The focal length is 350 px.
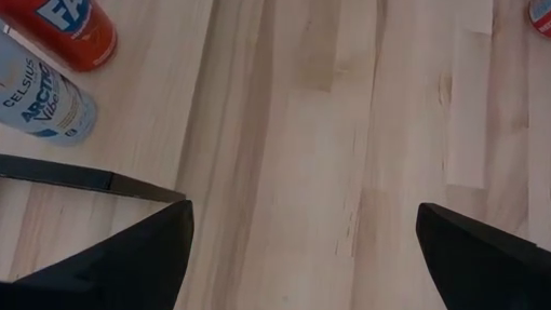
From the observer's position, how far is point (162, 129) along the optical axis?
340 millimetres

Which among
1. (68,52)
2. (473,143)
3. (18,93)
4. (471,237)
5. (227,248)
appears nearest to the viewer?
(471,237)

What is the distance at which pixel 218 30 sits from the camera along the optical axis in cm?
41.1

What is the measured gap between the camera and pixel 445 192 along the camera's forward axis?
375 millimetres

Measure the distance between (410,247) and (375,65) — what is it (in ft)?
0.682

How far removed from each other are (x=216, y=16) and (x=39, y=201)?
0.917ft

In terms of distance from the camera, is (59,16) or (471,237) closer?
(471,237)

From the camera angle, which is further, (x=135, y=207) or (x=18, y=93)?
(x=135, y=207)

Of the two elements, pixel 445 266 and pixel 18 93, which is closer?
pixel 445 266

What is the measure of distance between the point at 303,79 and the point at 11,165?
0.287 metres

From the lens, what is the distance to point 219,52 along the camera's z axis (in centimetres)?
40.5

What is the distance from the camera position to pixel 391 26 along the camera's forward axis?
1.363 feet

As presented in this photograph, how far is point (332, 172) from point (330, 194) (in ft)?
0.081

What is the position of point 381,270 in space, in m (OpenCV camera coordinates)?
(0.110, 0.120, 0.357)

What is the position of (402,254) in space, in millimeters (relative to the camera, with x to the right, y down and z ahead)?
(133, 104, 361)

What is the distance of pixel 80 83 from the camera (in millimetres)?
346

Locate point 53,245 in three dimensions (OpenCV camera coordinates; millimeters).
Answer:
(-226, 93, 357)

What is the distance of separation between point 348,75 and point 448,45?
0.422ft

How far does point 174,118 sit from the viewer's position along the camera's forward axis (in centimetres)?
34.2

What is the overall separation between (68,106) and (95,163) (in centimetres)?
6.3

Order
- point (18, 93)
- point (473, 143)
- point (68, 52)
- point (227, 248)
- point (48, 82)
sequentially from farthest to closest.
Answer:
point (473, 143)
point (227, 248)
point (68, 52)
point (48, 82)
point (18, 93)

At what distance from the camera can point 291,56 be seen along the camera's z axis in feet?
1.330

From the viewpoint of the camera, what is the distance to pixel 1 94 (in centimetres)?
22.8
